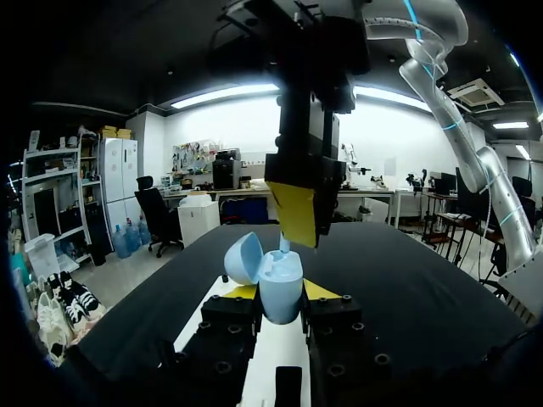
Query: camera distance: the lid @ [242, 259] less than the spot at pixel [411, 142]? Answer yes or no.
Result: yes
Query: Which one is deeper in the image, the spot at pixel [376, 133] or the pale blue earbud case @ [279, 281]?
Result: The spot at pixel [376, 133] is farther.
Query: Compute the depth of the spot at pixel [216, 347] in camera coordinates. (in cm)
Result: Roughly 5.3 centimeters.
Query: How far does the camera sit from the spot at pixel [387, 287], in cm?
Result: Its depth is about 26.2 centimeters.
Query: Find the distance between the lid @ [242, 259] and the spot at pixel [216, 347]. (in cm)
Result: It comes to 5.0 centimeters.
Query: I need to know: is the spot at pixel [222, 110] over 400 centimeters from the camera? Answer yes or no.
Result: no
